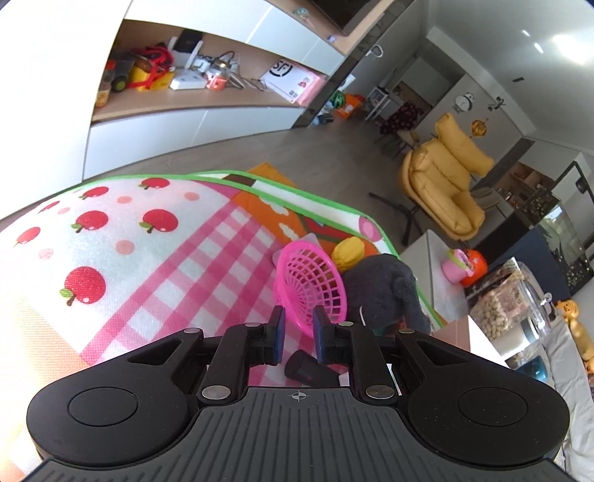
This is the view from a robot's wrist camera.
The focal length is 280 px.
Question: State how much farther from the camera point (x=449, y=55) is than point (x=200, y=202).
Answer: roughly 3.48 m

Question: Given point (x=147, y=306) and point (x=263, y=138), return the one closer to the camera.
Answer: point (x=147, y=306)

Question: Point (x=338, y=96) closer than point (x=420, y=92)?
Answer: yes

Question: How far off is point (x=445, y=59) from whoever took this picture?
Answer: roughly 4.00 m

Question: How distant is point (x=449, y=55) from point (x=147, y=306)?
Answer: roughly 5.86 m

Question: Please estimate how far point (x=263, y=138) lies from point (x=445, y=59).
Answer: roughly 4.88 m

